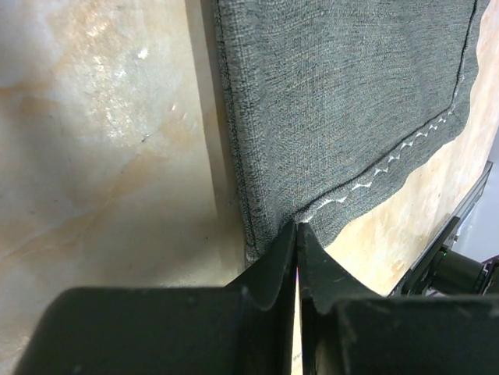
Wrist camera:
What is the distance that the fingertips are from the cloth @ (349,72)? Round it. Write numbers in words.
Seven centimetres.
